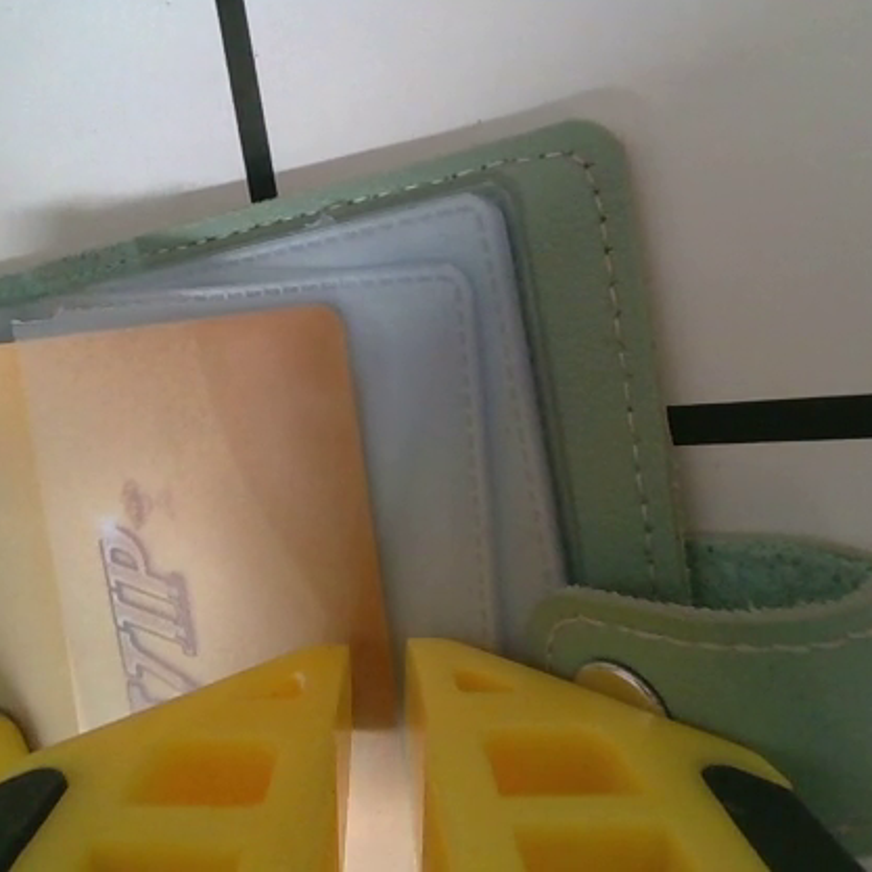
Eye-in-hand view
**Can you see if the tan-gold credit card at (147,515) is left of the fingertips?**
yep

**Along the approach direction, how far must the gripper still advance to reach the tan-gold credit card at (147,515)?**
0.009 metres forward.

